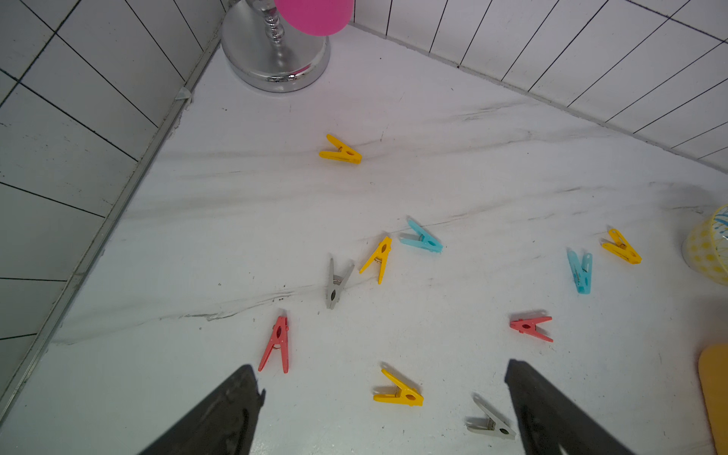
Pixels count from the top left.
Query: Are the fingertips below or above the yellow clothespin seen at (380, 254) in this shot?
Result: Below
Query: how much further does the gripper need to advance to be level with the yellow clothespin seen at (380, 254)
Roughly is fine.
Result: 21cm
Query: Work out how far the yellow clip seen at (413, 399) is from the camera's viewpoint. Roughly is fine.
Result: 29cm
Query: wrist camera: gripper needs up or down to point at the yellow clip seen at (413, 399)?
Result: Down
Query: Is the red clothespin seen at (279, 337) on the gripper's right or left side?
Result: Left
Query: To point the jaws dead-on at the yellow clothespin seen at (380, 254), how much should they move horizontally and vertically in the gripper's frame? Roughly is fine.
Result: Right 1cm, down 9cm
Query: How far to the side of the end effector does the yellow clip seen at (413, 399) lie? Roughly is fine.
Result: Right 4cm
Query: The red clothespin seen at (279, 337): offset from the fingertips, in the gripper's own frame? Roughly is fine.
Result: Left 11cm, down 14cm, forward 14cm
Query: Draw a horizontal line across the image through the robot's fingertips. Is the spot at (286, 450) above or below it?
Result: Below
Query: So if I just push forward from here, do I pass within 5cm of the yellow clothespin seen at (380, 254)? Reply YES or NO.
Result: NO
